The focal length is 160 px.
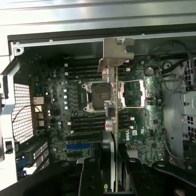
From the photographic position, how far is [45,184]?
0.273ft

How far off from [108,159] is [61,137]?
280mm

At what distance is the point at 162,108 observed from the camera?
0.394 meters

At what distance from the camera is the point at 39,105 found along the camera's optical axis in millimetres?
364

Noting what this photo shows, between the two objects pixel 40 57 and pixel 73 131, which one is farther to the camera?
pixel 73 131

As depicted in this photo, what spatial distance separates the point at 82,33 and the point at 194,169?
1.116ft

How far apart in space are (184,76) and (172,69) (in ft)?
0.113

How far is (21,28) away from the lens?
1.331ft

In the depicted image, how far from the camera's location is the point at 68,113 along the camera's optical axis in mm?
392

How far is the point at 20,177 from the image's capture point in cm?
27.4

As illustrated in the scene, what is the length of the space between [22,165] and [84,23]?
1.125 feet

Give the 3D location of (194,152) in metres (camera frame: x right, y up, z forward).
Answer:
(0.197, -0.112, 0.322)

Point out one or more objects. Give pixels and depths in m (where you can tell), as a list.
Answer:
- bracket [114,51]: 0.128 m
- CPU socket [98,95]: 0.389 m
- motherboard [68,122]: 0.373 m
- gpu [115,98]

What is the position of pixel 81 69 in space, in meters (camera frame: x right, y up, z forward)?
(-0.039, 0.067, 0.389)

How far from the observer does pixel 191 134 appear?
395mm

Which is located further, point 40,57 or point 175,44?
point 40,57

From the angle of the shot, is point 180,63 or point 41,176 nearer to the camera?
point 41,176

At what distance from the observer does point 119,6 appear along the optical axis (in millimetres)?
402
